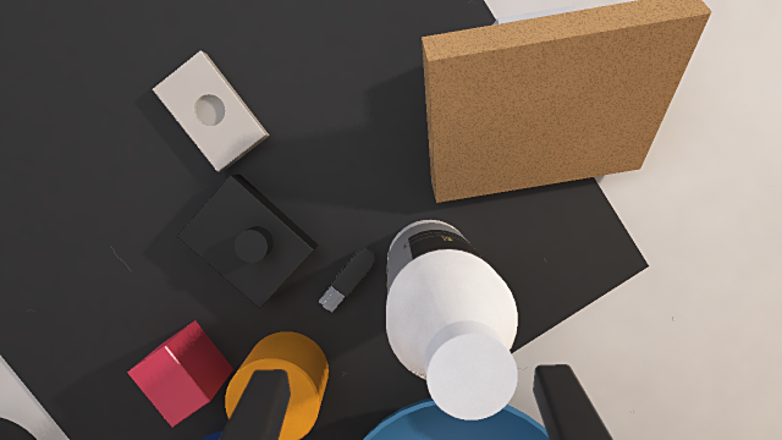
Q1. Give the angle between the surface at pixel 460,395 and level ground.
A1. 0°.

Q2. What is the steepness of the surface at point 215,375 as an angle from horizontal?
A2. 90°.

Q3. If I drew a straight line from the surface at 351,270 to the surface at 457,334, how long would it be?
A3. 6.9 in.

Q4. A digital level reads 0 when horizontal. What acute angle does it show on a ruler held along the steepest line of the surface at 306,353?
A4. 90°.

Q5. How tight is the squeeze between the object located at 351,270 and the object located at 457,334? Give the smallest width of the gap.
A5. 0.3 in.

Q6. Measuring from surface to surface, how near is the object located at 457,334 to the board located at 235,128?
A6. 4.3 in.

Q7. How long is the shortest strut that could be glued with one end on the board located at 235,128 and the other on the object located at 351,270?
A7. 3.8 in.

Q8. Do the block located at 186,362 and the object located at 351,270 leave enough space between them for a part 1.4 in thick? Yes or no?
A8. Yes.

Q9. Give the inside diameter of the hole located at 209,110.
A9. 0.8 in.

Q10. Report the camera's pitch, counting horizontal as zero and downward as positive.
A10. 83°.

